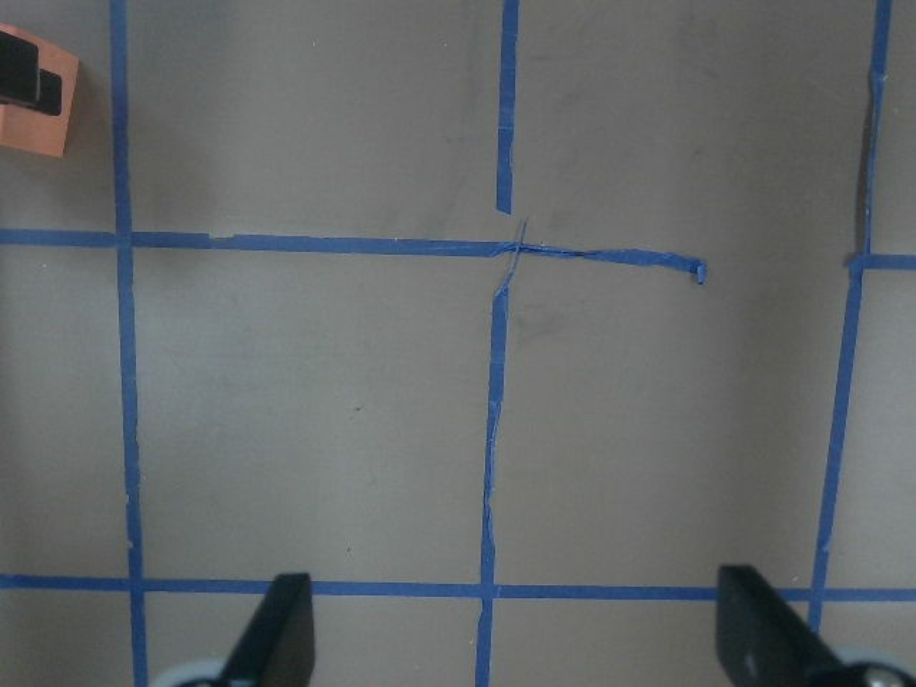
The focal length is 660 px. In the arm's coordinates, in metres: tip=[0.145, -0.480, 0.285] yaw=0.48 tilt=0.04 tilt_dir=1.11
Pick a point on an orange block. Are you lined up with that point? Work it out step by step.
Orange block: at (26, 129)
Going straight down, the gripper lands at: (468, 397)
Gap right in the image ≈ -0.254 m
Gap up in the image ≈ 0.170 m
Image right, in the arm's axes = (cos(yaw), sin(yaw)) = (cos(0.48), sin(0.48)) = (0.887, 0.462)
Image up, in the arm's axes = (-sin(yaw), cos(yaw)) = (-0.462, 0.887)
Move = gap right × image right + gap up × image up = -0.254 × (0.887, 0.462) + 0.170 × (-0.462, 0.887) = (-0.304, 0.033) m
Goal = tip + move = (0.145, -0.480) + (-0.304, 0.033) = (-0.159, -0.447) m
Distance to move = √((-0.304)² + 0.033²) = 0.306 m
Lined up (within 0.02 m)? 0.306 ≥ 0.02, so no
